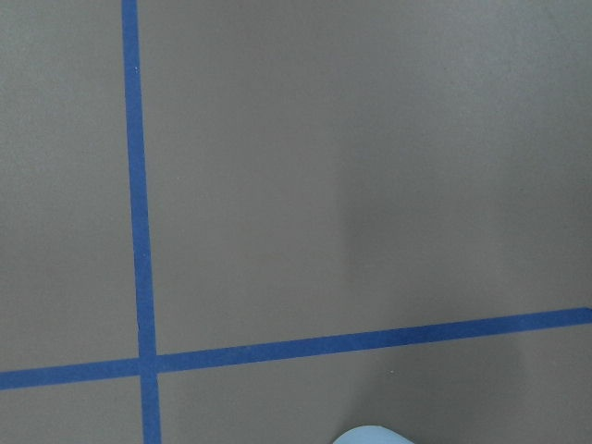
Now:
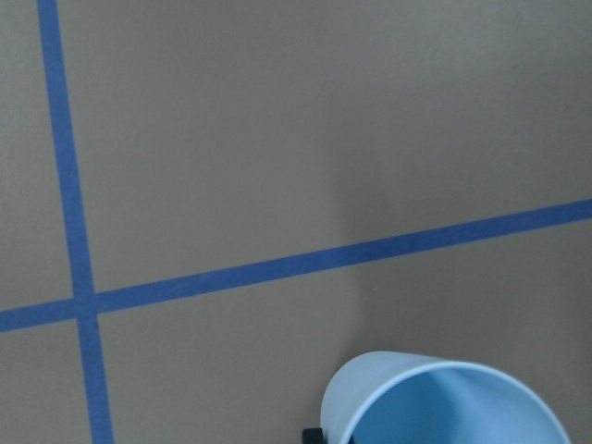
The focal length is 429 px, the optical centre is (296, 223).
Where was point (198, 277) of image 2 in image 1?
[243, 348]
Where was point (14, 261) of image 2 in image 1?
[92, 323]
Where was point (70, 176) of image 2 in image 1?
[144, 253]
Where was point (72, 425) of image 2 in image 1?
out of view
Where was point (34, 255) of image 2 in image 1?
[109, 319]
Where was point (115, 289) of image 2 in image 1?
[174, 353]
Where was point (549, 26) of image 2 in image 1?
out of view
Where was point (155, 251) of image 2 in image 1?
[210, 323]
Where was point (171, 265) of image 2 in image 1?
[222, 336]
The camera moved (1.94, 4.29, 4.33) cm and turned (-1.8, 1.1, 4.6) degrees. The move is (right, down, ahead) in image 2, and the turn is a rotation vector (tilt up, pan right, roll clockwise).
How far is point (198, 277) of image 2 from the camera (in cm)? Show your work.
Same point in image 1: (243, 348)
Lens distortion: small
With the camera's turn undone = (243, 348) rotated by (1.8, -1.1, -4.6) degrees = (245, 338)
Disparity in y = 338 - 277 = 61 px
Pixels from centre = 338 - 223 = 115 px
Depth = (focal length × move down - pixels from centre × move ahead) / disparity = (429 × 4.29 - 115 × 4.33) / 61 = (1840.41 - 497.95) / 61 = 1342.46 / 61 = 22.0 cm
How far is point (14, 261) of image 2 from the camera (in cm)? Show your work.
Same point in image 1: (92, 323)
Lens distortion: small
With the camera's turn undone = (92, 323) rotated by (1.8, -1.1, -4.6) degrees = (92, 326)
Disparity in x = 92 - 14 = 78 px
Pixels from centre = 92 - 296 = -204 px
Depth = (focal length × move right - pixels from centre × move ahead) / disparity = (429 × 1.94 - (-204) × 4.33) / 78 = (832.26 - (-883.32)) / 78 = 1715.58 / 78 = 22.0 cm
